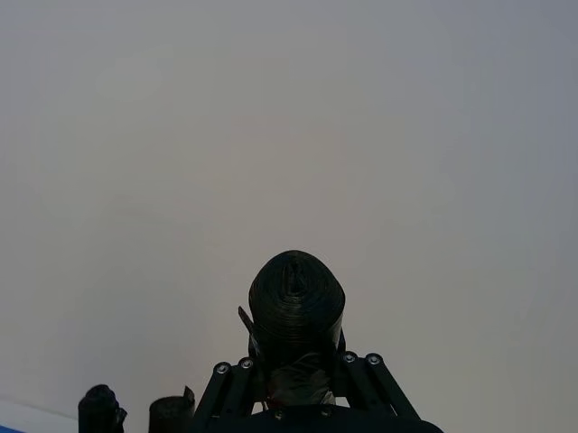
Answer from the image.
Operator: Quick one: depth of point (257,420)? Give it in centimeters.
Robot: 10.4
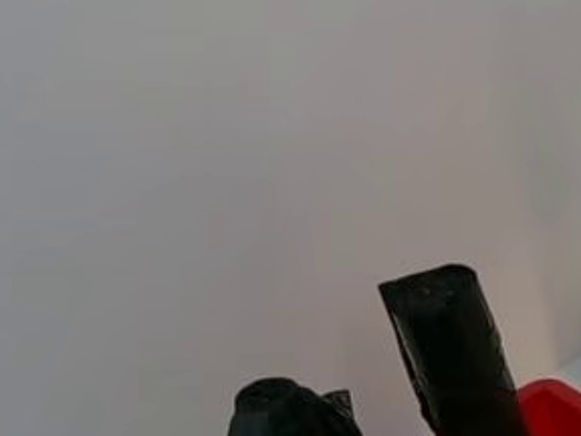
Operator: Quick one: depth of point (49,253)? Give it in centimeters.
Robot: 43.6
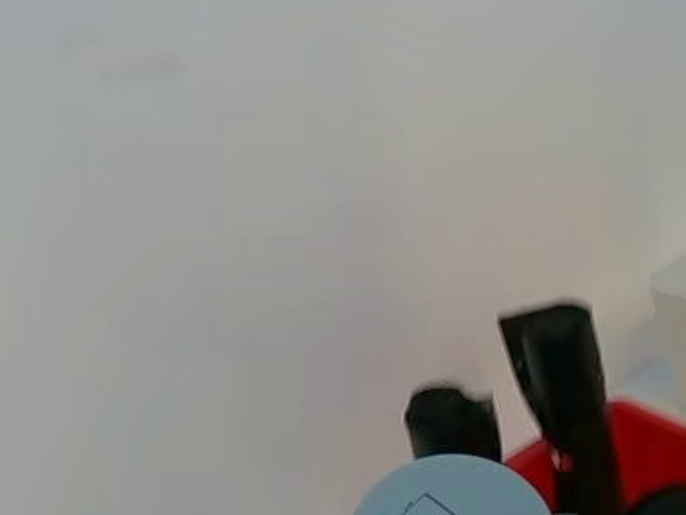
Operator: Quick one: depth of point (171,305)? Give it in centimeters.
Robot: 43.6
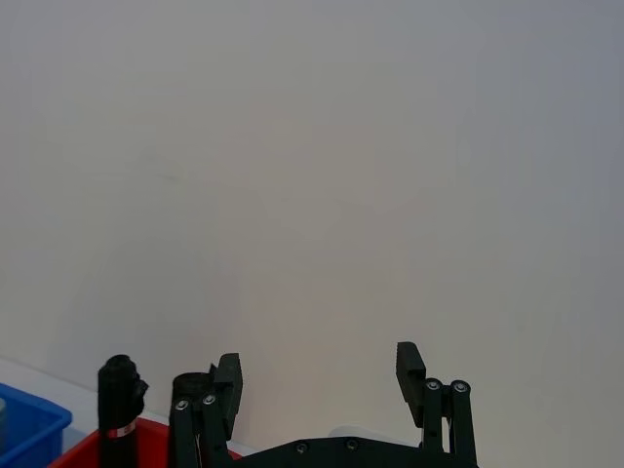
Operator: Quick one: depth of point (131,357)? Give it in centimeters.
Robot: 57.1
